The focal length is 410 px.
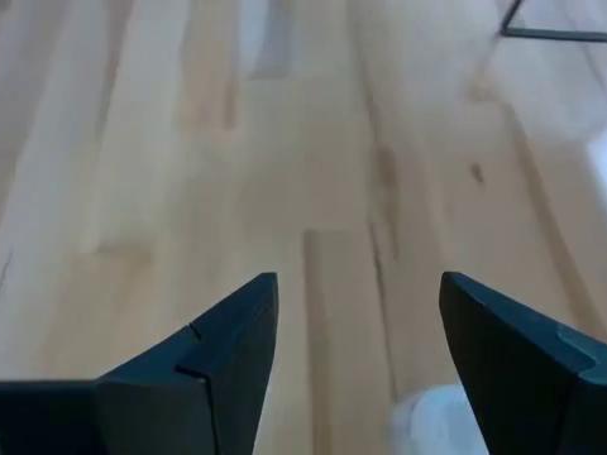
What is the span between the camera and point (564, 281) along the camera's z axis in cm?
24.9

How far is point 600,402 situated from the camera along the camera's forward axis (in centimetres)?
5.1

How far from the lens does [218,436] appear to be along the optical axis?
64mm

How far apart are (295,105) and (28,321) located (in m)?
0.21

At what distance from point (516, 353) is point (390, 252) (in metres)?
0.18

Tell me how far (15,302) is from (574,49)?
1.530 ft

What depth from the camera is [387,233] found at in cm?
25.9

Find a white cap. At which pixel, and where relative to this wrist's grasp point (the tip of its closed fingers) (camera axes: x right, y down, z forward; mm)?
(434, 424), offset (50, 83, 99)

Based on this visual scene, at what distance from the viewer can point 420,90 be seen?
1.046ft

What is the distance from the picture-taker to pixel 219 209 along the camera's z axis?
261 millimetres

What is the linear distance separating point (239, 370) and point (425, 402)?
0.17m

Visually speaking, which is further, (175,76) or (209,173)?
(175,76)

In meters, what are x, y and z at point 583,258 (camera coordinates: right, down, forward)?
(0.185, 0.020, 0.257)

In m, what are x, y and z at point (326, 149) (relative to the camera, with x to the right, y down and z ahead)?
(0.017, -0.054, 0.287)

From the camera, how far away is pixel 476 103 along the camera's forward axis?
0.32 m

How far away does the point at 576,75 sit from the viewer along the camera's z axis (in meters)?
0.34

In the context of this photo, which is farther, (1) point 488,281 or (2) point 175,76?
(2) point 175,76

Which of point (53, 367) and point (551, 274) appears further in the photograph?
point (551, 274)
